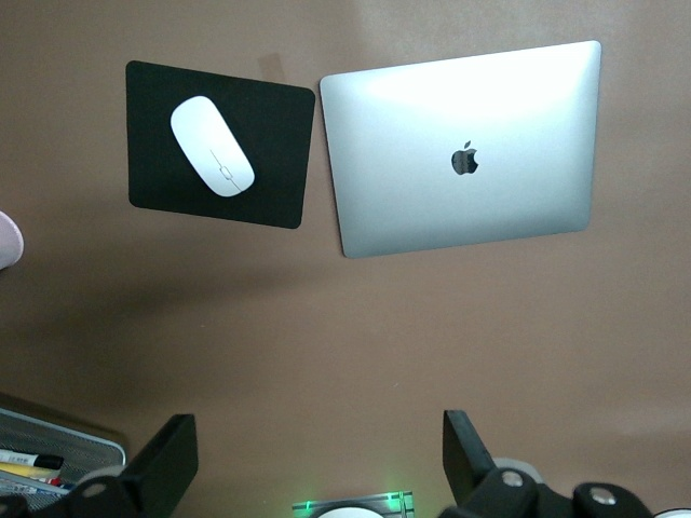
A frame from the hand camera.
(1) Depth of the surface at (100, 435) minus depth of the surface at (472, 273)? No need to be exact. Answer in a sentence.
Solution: Along the optical axis, the surface at (100, 435) is offset behind the surface at (472, 273) by 8 centimeters.
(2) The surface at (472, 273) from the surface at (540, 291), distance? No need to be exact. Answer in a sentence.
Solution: The actual distance between the surface at (472, 273) and the surface at (540, 291) is close to 10 centimeters.
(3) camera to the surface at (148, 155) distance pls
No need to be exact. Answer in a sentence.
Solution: In camera coordinates, the surface at (148, 155) has a depth of 48 centimeters.
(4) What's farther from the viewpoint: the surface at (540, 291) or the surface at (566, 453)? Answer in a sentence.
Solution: From the camera's viewpoint, the farther of the surface at (540, 291) and the surface at (566, 453) is the surface at (566, 453).
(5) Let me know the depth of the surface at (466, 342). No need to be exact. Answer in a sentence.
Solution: From the viewpoint of this photo, the surface at (466, 342) is 57 centimeters away.
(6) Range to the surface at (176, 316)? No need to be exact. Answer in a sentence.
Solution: The photo places the surface at (176, 316) at a depth of 55 centimeters.
